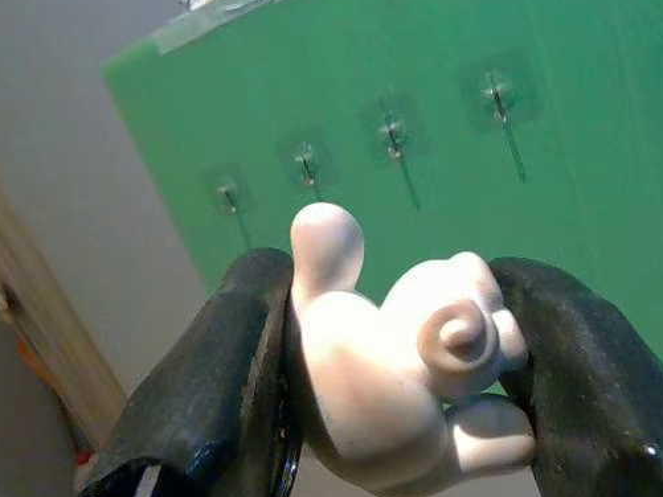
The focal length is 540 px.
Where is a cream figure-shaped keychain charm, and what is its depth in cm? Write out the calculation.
Pixel: (387, 393)
Edges: (295, 353), (525, 344)
Size in the image = sqrt((525 - 295)^2 + (353 - 344)^2) = 230 px
True size: about 3.2 cm
Distance from the camera = focal length * true size / size in the image = 540 * 3.2 / 230 = 7.5 cm
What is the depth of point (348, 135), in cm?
44.5
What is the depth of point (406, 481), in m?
0.082
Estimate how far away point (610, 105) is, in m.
0.357
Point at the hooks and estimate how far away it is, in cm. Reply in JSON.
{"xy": [389, 138], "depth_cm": 43.0}
